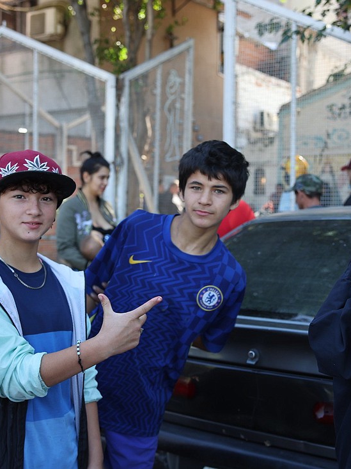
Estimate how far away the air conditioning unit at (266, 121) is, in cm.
739.5
